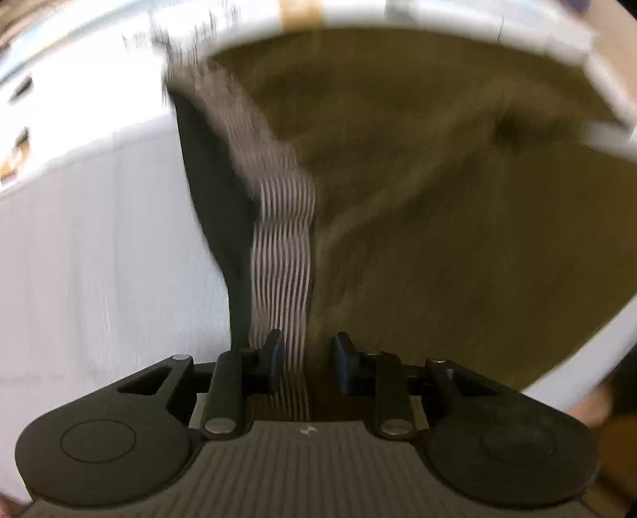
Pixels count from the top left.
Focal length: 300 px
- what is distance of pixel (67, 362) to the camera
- Maybe 16.1 centimeters.
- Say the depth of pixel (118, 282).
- Close to 18.3 centimeters.
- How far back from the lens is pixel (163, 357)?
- Pixel (163, 357) sits about 17.3 centimeters away.
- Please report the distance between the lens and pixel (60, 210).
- It's 19.1 centimeters away.
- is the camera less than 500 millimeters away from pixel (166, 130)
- Yes
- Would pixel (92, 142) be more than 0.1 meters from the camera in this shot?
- Yes
